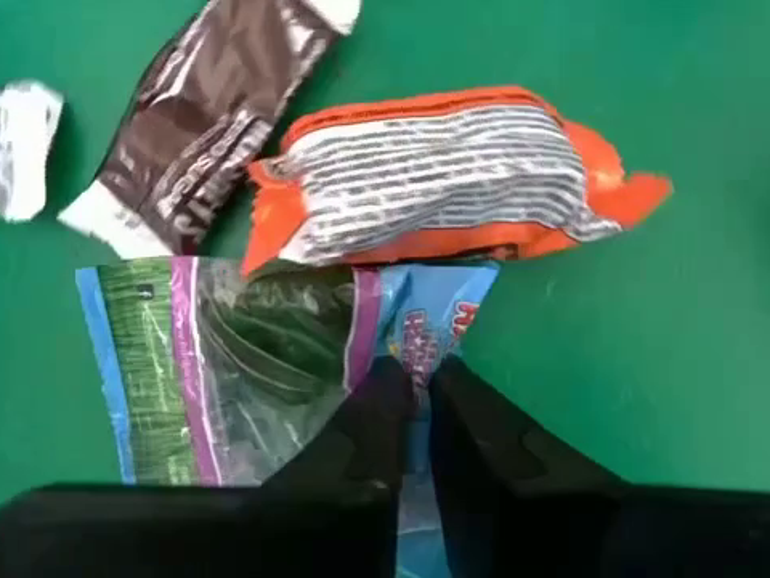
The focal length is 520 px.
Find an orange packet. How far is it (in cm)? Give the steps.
Position in the image: (454, 174)
Edges: (449, 93), (458, 254)
Span in the image = sqrt((458 - 449)**2 + (254 - 93)**2) = 161 px
Physical span ~ 2.8 cm
Distance = focal length * physical span / span in the image = 520 * 2.8 / 161 = 9.0 cm
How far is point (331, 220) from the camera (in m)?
0.085
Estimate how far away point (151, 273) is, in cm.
10.3
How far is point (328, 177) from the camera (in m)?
0.086
